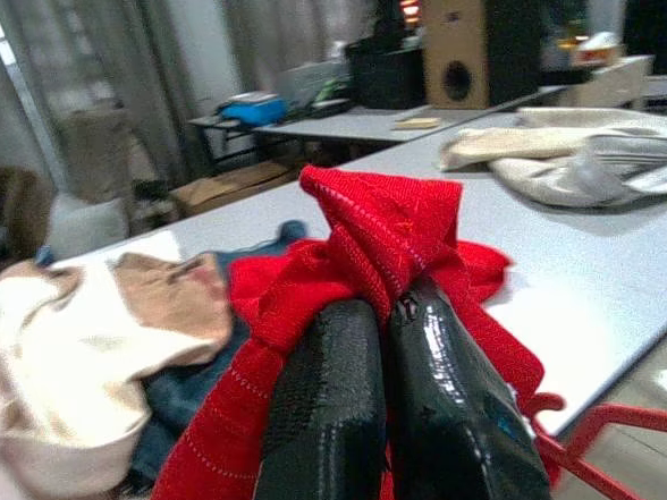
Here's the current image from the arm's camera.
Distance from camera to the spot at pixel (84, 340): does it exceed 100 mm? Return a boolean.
true
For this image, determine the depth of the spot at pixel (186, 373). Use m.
Its depth is about 0.305 m.
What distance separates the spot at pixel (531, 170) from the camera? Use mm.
627 mm from the camera.
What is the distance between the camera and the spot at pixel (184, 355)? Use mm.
It's about 295 mm away.
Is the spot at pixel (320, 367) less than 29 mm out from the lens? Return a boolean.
false
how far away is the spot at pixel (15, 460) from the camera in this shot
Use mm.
Roughly 235 mm from the viewpoint.
